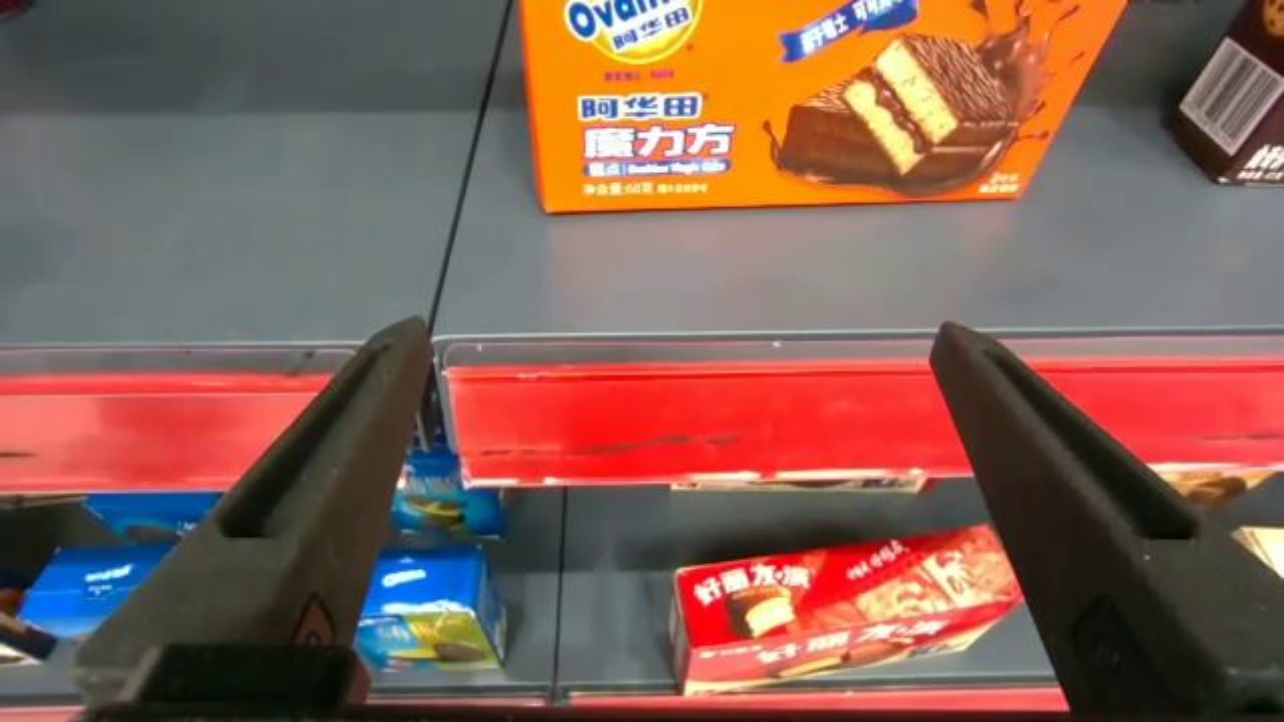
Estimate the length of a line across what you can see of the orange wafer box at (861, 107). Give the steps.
Physical size ≈ 17.7 cm
Endpoints: (530, 107), (1070, 107)
Size in pixels = 1070 - 530 = 540 px
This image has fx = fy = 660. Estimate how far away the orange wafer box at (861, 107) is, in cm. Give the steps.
Distance from the camera = focal length × physical size / size in pixels = 660 × 17.7 / 540 = 21.6 cm
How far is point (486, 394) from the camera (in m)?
0.200
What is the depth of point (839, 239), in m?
0.232
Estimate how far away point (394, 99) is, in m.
0.292
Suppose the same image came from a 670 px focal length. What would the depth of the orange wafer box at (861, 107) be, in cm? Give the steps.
Distance from the camera = focal length × physical size / size in pixels = 670 × 17.7 / 540 = 22.0 cm
